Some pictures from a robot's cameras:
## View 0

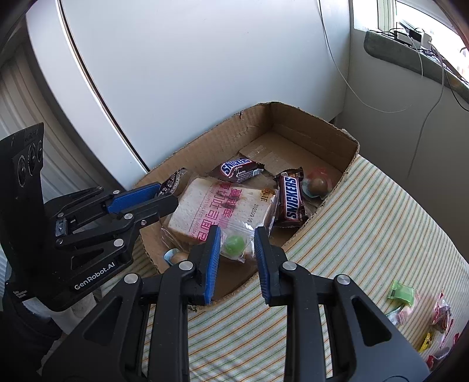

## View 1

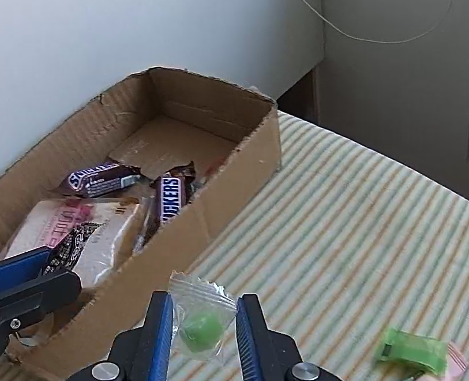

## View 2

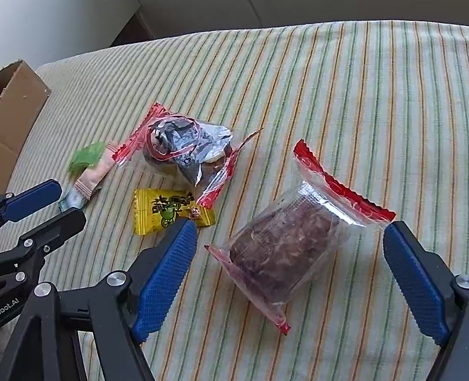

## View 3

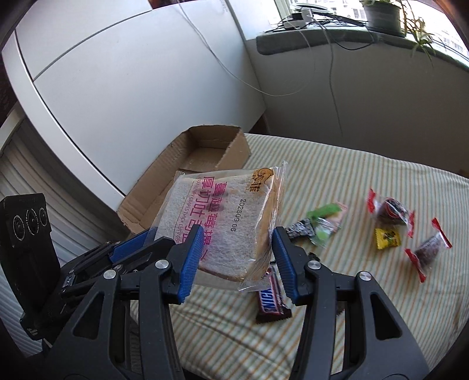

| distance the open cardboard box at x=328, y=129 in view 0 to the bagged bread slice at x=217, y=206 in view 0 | 6.9 inches. |
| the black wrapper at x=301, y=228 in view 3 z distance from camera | 8.7 inches. |
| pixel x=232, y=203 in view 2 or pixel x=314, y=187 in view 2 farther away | Pixel x=232, y=203 in view 2. |
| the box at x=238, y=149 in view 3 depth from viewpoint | 12.4 inches. |
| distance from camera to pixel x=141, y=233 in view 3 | 5.9 inches. |
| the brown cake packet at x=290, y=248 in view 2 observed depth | 4.1 inches. |
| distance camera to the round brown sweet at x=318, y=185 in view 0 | 8.1 inches. |
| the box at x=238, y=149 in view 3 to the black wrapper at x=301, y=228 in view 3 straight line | 6.8 inches. |
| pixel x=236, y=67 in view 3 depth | 20.4 inches. |
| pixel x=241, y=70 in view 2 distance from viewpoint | 7.5 inches. |
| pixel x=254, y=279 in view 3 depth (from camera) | 4.0 inches. |
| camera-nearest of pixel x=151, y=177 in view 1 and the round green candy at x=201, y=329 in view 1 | The round green candy at x=201, y=329 in view 1. |
